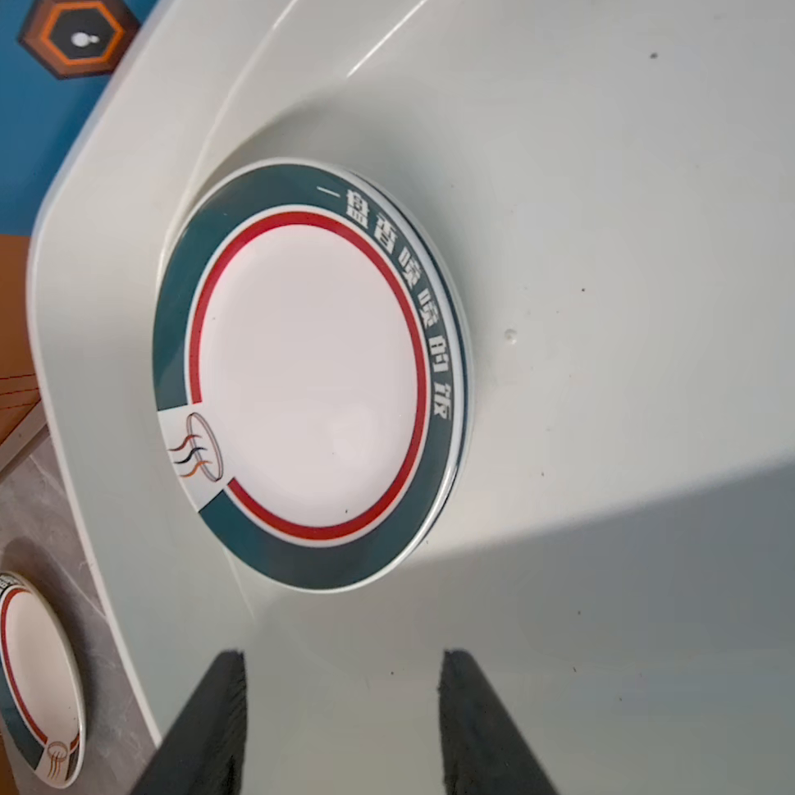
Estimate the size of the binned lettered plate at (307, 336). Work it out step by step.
Real size ≈ 19.0 cm
Edge pixels: (310, 162), (310, 590)
Size in pixels = 590 - 162 = 428 px
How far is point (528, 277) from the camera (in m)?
0.231
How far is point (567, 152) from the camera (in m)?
0.215
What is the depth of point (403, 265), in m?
0.229
